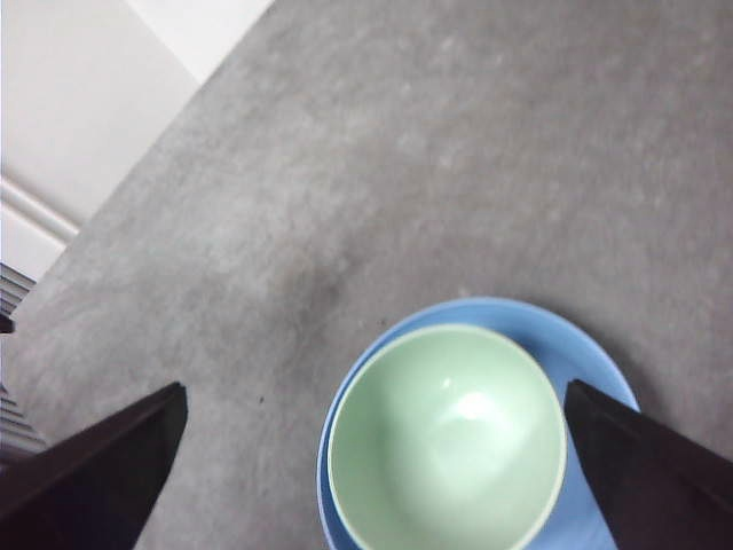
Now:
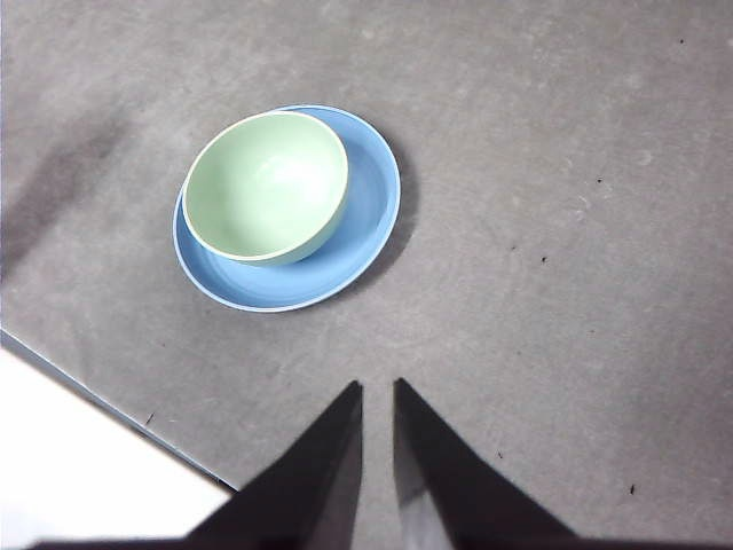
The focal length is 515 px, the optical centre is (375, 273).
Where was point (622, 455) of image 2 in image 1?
out of view
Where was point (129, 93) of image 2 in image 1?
[221, 243]
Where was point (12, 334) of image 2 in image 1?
hidden
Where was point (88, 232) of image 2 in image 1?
hidden
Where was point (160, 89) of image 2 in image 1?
[246, 238]
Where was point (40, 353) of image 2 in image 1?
hidden
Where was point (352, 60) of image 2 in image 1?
[427, 190]
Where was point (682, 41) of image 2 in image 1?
out of view
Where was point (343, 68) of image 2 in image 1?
[418, 199]
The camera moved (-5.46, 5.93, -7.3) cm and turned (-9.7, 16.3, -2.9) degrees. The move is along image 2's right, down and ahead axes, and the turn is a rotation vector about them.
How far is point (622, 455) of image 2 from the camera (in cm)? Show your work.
Match in image 1: out of view, so can't triangulate
Depth ≈ 33.6 cm
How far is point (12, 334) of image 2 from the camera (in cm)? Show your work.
Match in image 1: hidden, so can't triangulate
Depth ≈ 46.9 cm
